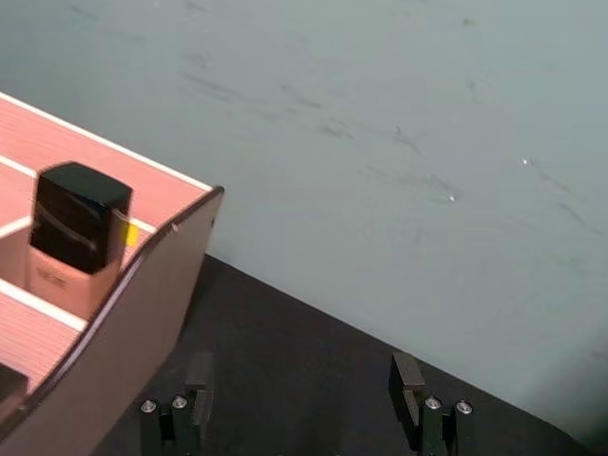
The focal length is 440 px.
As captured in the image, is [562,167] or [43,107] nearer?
[562,167]

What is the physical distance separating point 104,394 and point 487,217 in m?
0.327

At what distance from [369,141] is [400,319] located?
18.2 centimetres

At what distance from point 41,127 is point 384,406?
327mm

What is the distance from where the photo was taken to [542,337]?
41.6 cm

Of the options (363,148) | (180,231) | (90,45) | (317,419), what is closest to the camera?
(180,231)

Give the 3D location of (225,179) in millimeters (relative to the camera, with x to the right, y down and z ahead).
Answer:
(-79, -49, 439)

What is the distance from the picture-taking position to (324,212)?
425 millimetres

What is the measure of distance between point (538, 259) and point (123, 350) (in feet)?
1.133

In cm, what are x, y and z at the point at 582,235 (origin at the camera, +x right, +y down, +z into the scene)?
(23.3, 0.6, 37.5)

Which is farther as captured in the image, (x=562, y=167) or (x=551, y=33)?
(x=562, y=167)

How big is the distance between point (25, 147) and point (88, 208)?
138 mm

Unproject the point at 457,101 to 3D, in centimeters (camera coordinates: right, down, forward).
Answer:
(12.4, -10.3, 36.2)

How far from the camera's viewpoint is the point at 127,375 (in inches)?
9.50

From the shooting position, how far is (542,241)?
0.385 m

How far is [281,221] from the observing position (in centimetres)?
44.0

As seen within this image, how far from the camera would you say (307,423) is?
314 mm

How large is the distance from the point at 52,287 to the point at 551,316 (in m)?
0.403

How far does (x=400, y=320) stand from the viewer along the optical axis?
0.446 m

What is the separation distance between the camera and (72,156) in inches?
11.00

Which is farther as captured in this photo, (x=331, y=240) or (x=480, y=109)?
(x=331, y=240)

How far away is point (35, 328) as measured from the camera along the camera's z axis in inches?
7.21

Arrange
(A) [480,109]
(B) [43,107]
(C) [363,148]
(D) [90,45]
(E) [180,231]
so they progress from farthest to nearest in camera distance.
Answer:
(B) [43,107], (D) [90,45], (C) [363,148], (A) [480,109], (E) [180,231]
